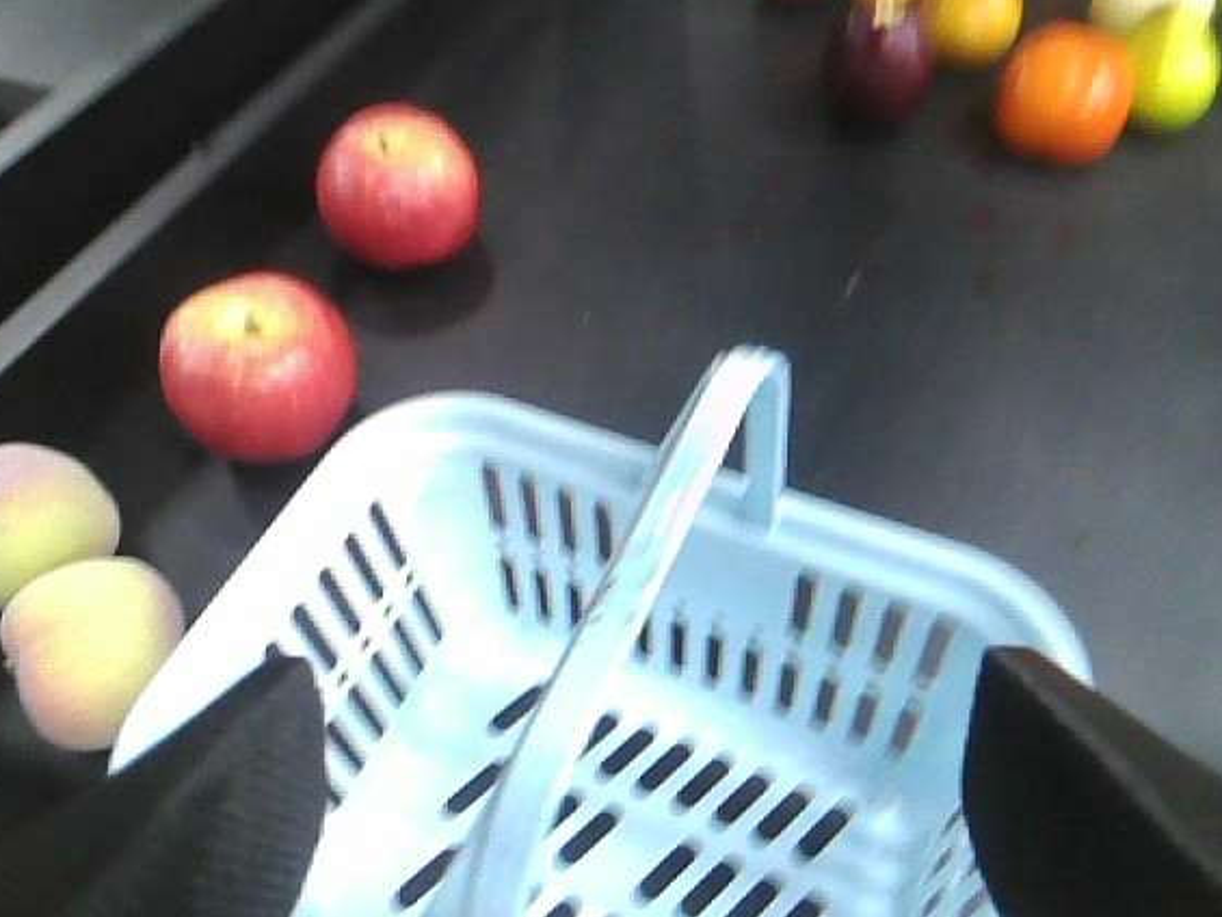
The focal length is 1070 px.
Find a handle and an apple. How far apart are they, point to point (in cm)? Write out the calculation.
Handle: at (636, 591), depth: about 24.9 cm
Apple: at (256, 366), depth: about 53.7 cm
Difference across the image: about 20.7 cm
Depth difference = 53.7 - 24.9 = 28.8 cm
Total distance = sqrt(difference across the image^2 + depth difference^2) = sqrt(20.7^2 + 28.8^2) = 35.5 cm
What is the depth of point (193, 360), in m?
0.537
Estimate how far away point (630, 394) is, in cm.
61.8
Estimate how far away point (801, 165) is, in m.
0.736
